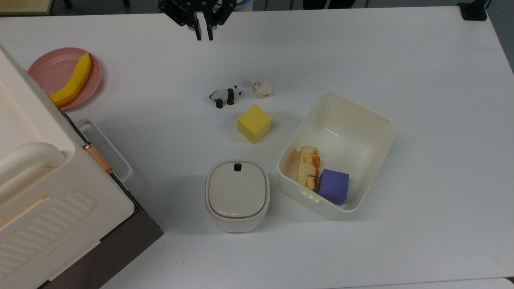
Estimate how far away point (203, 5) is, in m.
0.589
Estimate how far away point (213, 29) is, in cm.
66.1
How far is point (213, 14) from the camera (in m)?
0.641
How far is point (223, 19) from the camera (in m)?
0.628
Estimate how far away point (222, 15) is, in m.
0.620
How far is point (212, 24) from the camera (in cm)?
64.1
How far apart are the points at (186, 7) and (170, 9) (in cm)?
3.3
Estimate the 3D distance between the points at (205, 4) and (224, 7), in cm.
3.3
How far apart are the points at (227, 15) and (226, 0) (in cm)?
2.7
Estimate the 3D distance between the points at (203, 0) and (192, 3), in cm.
2.3
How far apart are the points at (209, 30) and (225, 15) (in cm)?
5.2
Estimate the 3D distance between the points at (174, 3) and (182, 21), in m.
0.031
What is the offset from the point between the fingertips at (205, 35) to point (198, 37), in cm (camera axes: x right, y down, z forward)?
-1.1, 0.7, -1.1
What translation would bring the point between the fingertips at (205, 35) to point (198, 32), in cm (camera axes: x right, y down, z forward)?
-0.9, 0.0, -2.1
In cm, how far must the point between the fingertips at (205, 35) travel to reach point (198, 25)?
2.6
